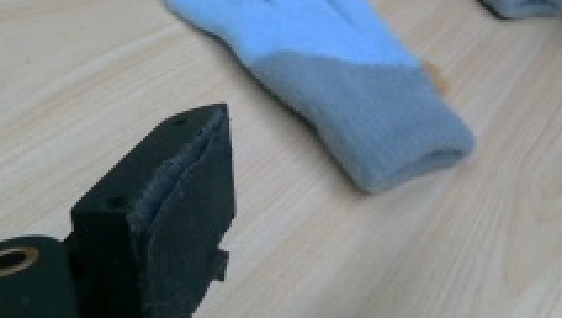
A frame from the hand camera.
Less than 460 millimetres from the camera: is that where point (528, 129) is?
Yes
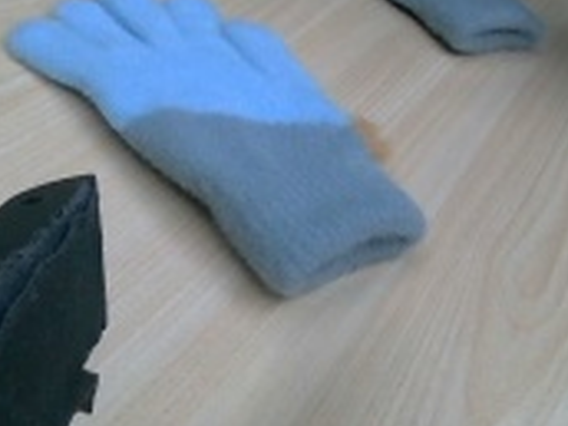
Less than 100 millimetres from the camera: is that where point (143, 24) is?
No
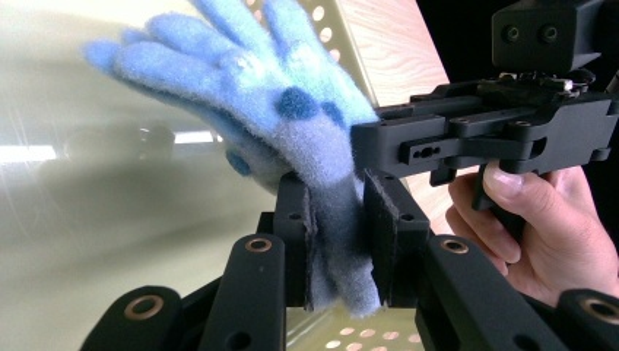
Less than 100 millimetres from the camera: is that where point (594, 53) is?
No
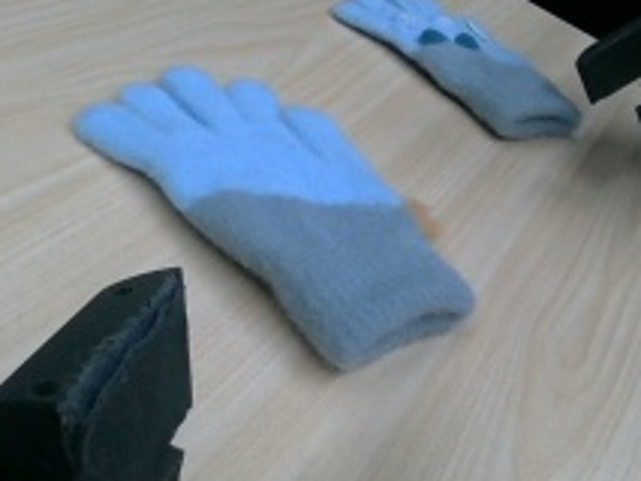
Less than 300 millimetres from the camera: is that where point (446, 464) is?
Yes
